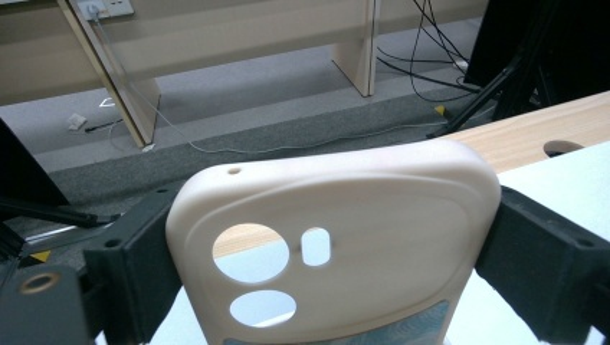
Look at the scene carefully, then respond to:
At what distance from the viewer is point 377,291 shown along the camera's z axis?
8.2 cm

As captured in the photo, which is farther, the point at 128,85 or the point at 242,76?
the point at 242,76

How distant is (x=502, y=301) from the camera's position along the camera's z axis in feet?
0.763

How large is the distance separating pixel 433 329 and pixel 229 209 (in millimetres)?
73

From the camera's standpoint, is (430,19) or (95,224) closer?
(95,224)

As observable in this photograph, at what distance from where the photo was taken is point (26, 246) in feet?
3.531

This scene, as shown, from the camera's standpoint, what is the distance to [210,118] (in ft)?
5.517

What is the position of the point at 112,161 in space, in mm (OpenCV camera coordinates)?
(-901, -50, 1470)

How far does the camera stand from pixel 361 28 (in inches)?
58.00

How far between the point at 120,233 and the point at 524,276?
0.293ft

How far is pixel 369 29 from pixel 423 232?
1590 mm

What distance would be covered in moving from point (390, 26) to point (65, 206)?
5.433 ft

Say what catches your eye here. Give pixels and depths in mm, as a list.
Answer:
- phone case (338,243): 74 mm

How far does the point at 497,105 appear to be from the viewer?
1380 millimetres

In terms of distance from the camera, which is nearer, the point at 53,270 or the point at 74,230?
the point at 53,270

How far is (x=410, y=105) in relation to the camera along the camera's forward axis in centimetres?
161.8

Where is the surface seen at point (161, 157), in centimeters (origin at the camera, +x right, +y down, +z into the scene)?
(-66.7, -7.0, 146.9)

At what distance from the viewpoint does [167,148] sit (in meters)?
1.515
